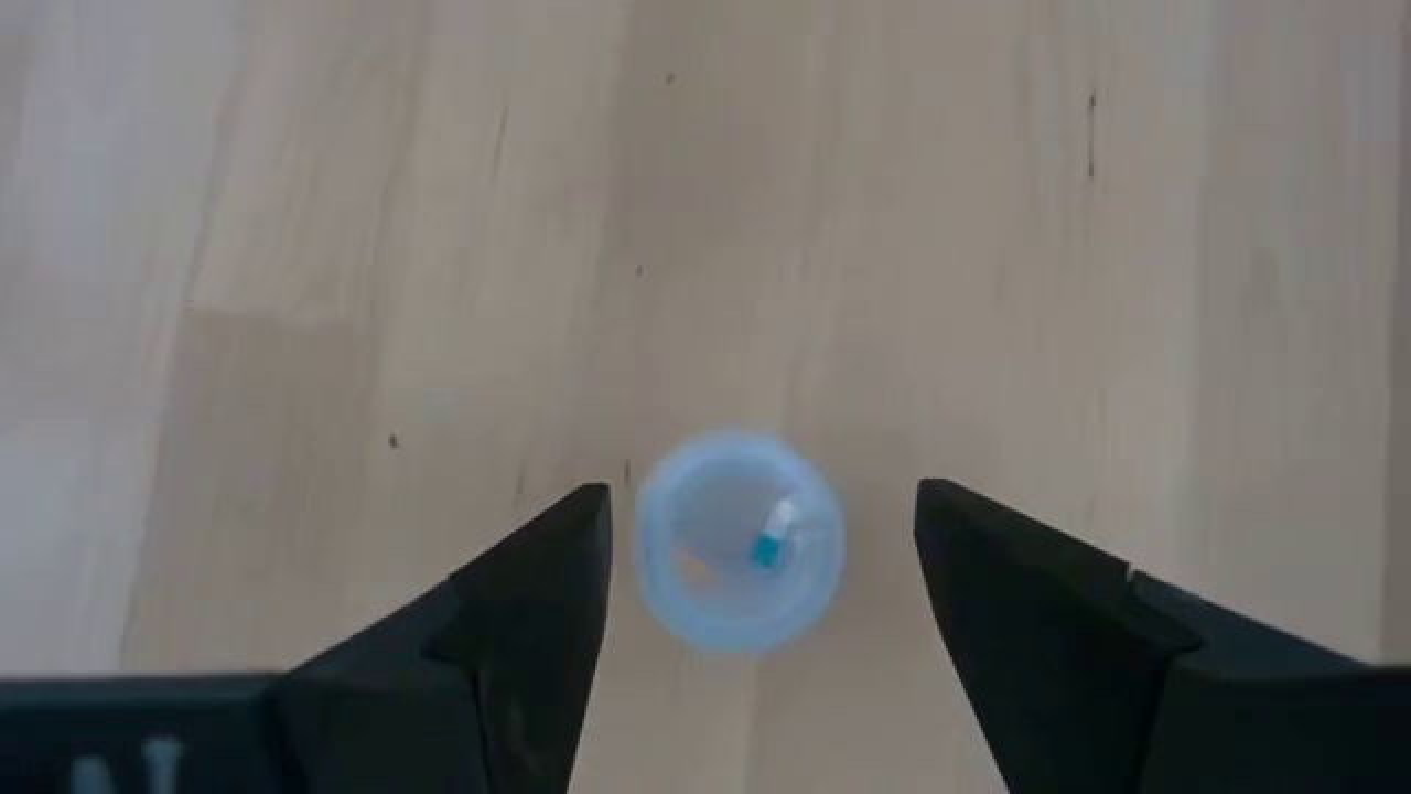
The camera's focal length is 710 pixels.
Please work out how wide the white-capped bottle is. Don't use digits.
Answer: five centimetres
